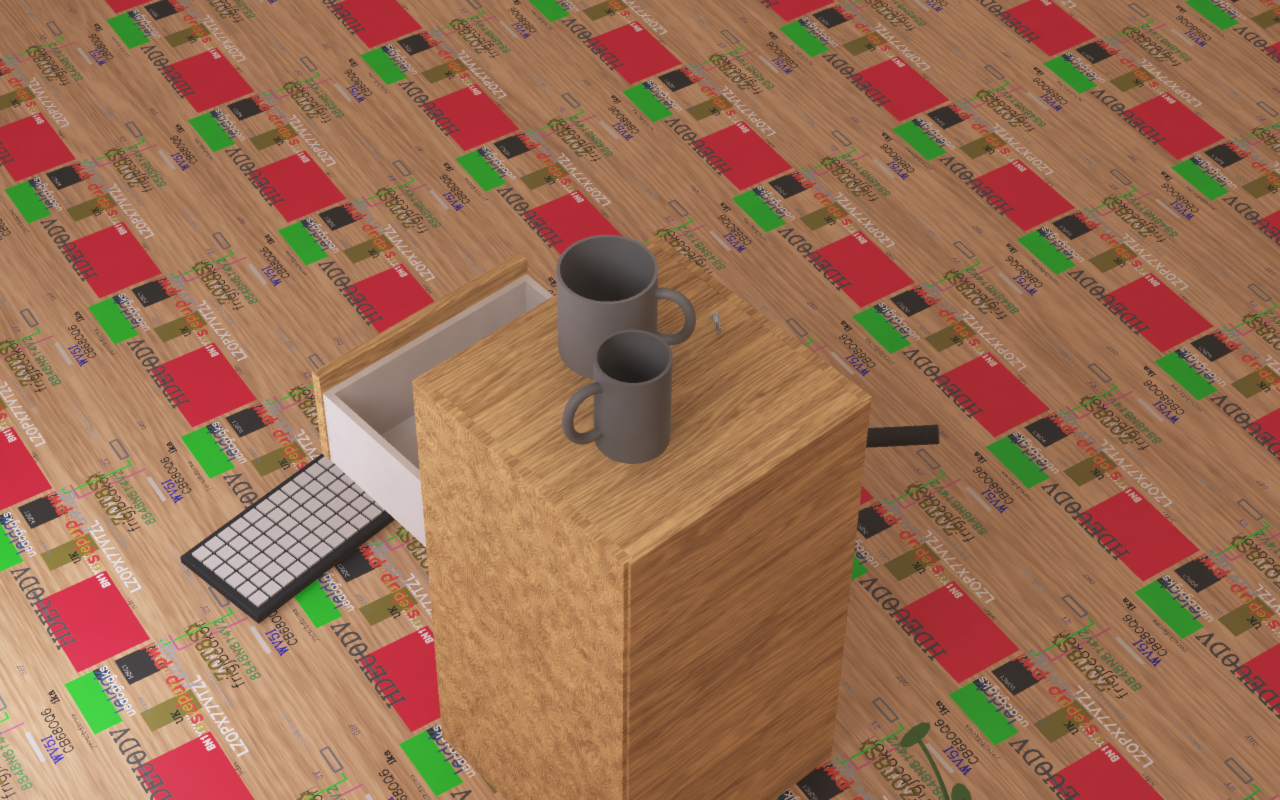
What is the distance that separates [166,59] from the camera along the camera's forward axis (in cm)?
333.4

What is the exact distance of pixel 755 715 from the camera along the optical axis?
7.679 ft

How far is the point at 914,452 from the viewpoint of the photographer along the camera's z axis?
2830mm

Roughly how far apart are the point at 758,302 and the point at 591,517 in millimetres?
1005

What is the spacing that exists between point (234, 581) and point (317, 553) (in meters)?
0.10

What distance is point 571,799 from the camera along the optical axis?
234.7cm

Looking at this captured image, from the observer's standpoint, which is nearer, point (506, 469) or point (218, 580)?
point (506, 469)

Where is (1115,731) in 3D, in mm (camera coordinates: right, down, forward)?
(504, 351, 2551)

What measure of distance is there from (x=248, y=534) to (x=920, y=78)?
1.19 metres

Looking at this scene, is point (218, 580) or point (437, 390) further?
point (218, 580)

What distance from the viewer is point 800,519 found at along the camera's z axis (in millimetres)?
2174

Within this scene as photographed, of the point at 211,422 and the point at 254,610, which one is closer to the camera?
the point at 254,610

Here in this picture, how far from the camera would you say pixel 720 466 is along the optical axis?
2.08 m

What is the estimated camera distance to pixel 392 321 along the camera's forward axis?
2.98m

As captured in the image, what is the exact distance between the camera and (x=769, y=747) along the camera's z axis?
2.40 meters

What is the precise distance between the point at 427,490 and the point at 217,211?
99.1 centimetres

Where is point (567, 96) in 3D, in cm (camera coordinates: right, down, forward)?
(-9.9, -41.4, 328.5)

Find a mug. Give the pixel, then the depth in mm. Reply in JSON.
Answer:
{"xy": [609, 281], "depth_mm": 2186}
